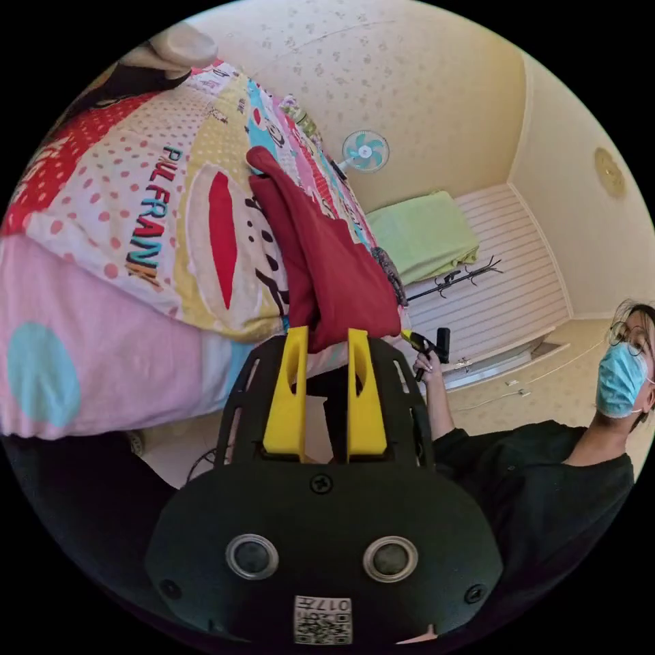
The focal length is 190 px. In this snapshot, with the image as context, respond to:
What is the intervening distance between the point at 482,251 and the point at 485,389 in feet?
7.109

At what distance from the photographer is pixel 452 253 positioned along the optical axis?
2.235 meters

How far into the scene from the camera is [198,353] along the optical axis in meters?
0.138

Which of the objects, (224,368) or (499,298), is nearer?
(224,368)

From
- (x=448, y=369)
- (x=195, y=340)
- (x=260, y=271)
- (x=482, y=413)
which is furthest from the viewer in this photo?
(x=448, y=369)

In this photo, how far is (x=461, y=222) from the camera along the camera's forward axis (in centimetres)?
210.8

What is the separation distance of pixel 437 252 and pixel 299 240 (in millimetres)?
2727

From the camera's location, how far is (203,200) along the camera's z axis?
5.95 inches

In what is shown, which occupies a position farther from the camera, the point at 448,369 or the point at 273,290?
the point at 448,369

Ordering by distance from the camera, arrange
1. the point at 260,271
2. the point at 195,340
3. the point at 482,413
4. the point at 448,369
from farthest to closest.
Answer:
1. the point at 448,369
2. the point at 482,413
3. the point at 260,271
4. the point at 195,340

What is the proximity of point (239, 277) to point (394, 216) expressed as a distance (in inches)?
115.43

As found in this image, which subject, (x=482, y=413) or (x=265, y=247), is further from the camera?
(x=482, y=413)

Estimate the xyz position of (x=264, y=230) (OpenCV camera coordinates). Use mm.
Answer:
(-98, -153, 247)

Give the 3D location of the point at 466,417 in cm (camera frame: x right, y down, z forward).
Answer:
(104.2, 63.6, 119.3)

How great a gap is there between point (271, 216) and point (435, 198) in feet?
10.272

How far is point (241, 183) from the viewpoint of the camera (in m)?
0.224

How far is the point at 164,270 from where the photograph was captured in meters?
0.107

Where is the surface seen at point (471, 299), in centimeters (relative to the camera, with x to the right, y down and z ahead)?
(213.1, -53.8, 244.2)

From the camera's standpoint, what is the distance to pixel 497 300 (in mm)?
2264

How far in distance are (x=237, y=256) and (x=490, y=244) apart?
3554 millimetres

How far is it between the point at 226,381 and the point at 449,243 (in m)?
2.983

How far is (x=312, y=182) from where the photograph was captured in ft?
2.057

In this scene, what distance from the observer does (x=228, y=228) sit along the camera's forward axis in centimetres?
17.6
